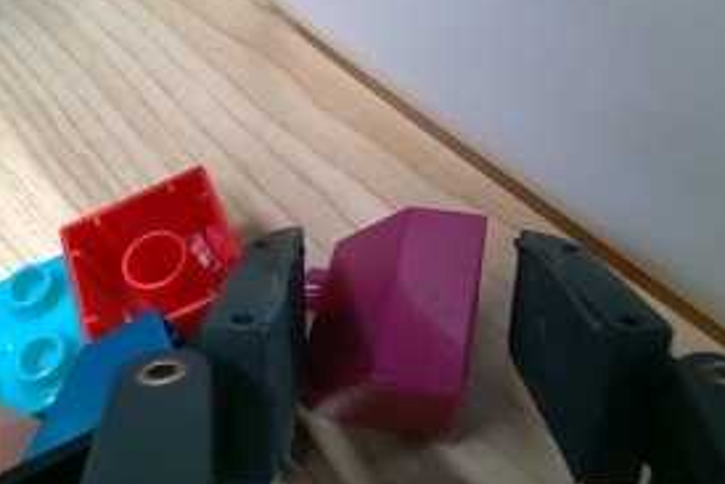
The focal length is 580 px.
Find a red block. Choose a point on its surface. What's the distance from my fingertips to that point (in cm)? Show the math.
Where the fingertips would meet: at (409, 292), depth ≈ 11.2 cm
Red block: at (152, 249), depth ≈ 11.3 cm
Forward = object depth - fingertip depth = 11.3 - 11.2 = 0.1 cm
Right of the fingertips ≈ -5.1 cm
Down from the fingertips ≈ -0.8 cm
Total distance = √(forward² + right² + down²) = √(0.1² + (-5.1)² + (-0.8)²) = 5.2 cm
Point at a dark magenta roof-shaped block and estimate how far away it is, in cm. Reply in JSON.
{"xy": [379, 392], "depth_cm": 8.1}
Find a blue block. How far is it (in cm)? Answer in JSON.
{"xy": [3, 339], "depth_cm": 10.8}
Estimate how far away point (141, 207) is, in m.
0.12
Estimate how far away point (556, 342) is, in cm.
8.3
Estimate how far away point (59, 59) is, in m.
0.18
